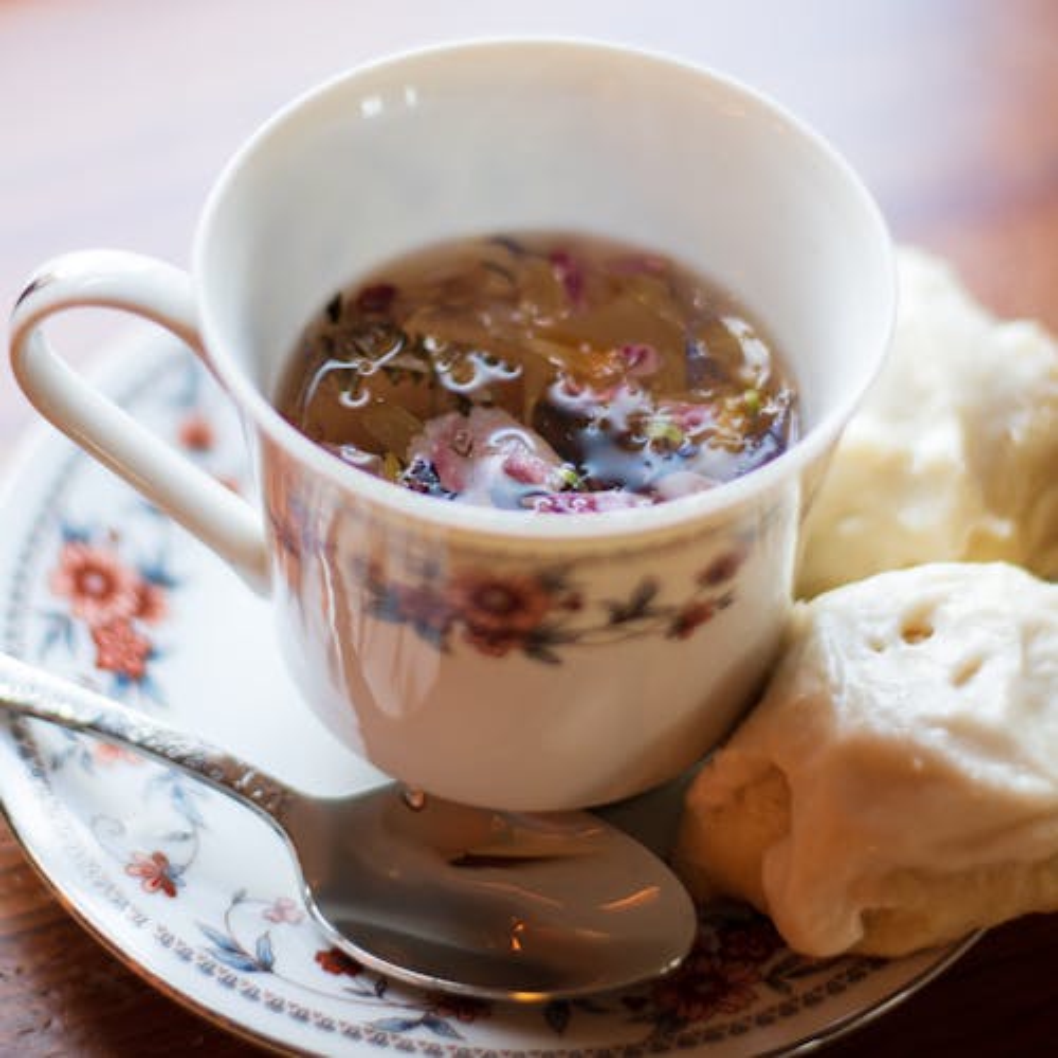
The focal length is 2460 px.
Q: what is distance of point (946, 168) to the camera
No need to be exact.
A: 43 centimeters.
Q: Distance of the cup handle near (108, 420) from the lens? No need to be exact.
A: 30 centimeters.
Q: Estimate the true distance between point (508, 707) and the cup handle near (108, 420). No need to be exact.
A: 6 centimeters.
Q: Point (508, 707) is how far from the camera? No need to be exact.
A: 28 centimeters.
